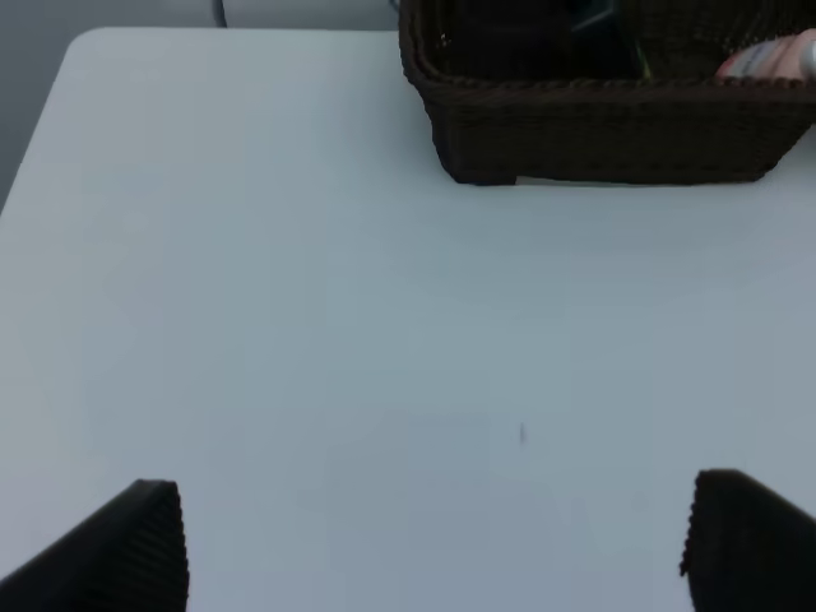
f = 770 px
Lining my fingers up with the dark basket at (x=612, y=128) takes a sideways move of 12.5 cm right.
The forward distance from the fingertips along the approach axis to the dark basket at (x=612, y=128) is 39.9 cm.
